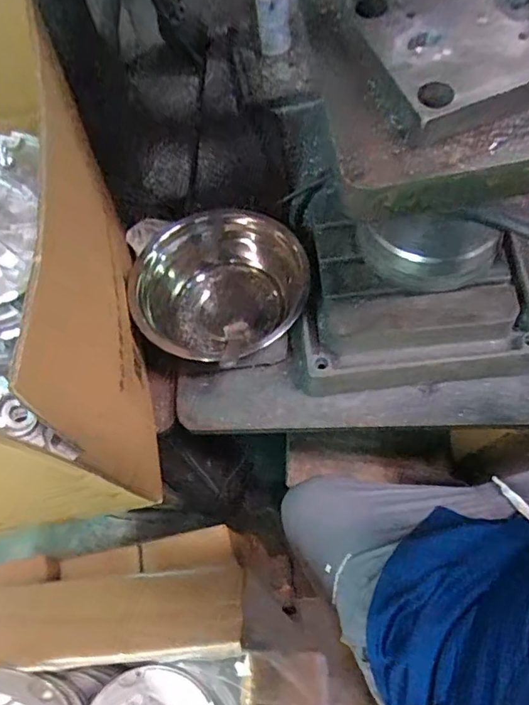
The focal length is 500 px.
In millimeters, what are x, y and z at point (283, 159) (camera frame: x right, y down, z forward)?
(43, -330, 1007)

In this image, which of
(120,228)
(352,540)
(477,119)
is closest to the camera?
(477,119)

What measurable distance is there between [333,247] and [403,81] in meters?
0.29

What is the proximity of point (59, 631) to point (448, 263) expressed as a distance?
583 mm

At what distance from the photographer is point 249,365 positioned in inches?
27.13

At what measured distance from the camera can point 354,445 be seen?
931mm

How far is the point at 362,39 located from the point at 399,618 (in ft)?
1.67

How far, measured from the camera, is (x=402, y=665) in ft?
1.41

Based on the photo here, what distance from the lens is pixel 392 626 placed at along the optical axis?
1.481 ft

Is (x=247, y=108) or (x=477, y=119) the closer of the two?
(x=477, y=119)

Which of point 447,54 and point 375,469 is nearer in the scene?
point 447,54

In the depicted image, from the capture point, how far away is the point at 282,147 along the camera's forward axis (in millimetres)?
987

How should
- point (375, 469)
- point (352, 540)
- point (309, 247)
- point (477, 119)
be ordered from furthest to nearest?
point (375, 469) → point (309, 247) → point (352, 540) → point (477, 119)

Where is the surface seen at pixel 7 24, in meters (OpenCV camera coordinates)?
(-0.225, -0.280, 0.548)

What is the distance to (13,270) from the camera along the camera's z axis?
0.45 metres

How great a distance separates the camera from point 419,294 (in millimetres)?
636

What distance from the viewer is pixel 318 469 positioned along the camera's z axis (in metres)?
0.91

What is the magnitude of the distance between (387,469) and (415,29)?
719 mm

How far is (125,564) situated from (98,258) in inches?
15.36

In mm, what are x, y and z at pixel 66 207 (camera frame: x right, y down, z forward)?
(-178, -123, 522)

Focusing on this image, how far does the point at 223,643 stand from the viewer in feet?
1.40

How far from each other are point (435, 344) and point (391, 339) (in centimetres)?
5.7

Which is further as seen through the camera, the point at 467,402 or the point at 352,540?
the point at 467,402
